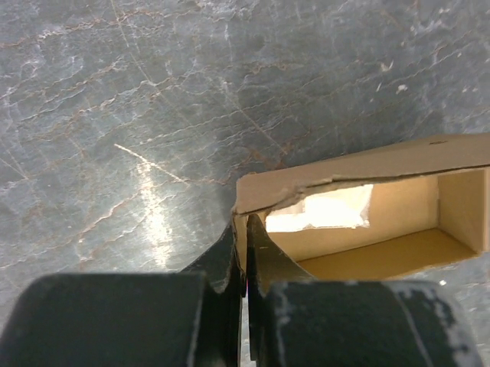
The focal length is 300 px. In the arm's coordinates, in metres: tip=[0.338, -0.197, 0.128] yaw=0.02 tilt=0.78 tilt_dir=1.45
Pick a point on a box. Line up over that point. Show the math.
Box: at (429, 206)
Spot straight below the gripper: (228, 194)
Gap right in the picture ≈ 0.183 m
Gap up in the picture ≈ -0.014 m
Picture right, in the arm's axes = (cos(yaw), sin(yaw)) = (cos(0.02), sin(0.02)) = (1.000, 0.020)
Picture up, in the arm's axes = (-sin(yaw), cos(yaw)) = (-0.020, 1.000)
Move = gap right × picture right + gap up × picture up = 0.183 × (1.000, 0.020) + (-0.014) × (-0.020, 1.000) = (0.183, -0.010) m
Goal = tip + move = (0.338, -0.197) + (0.183, -0.010) = (0.521, -0.207) m
Distance to move = √(0.183² + (-0.010)²) = 0.183 m
Already lined up (within 0.02 m)? 0.183 ≥ 0.02, so no
